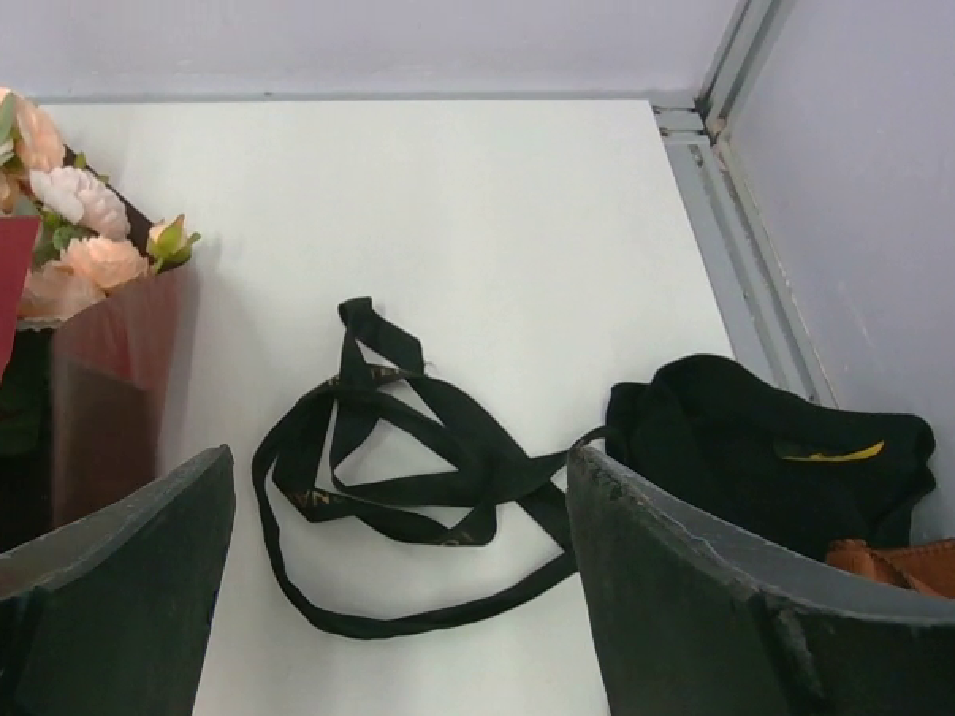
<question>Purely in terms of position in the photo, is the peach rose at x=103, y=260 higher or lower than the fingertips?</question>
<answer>higher</answer>
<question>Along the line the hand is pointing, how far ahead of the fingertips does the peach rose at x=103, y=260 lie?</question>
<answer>23.7 centimetres</answer>
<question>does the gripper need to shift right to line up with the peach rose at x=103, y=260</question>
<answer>no</answer>
